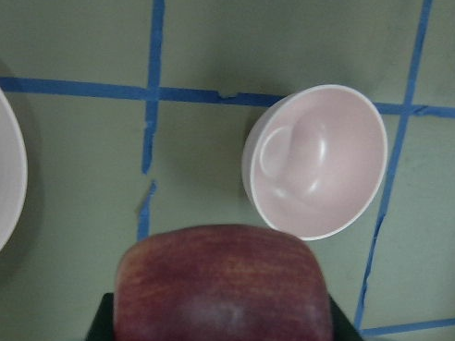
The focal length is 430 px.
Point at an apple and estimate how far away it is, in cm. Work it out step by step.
Position in the image: (223, 326)
Edge pixels: (114, 328), (331, 328)
Span in the image = 331 - 114 = 217 px
Actual span ≈ 6.1 cm
Distance from the camera = focal length × actual span / span in the image = 430 × 6.1 / 217 = 12.1 cm
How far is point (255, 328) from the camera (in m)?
0.116
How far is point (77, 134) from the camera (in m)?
0.318
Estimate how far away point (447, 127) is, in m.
0.421
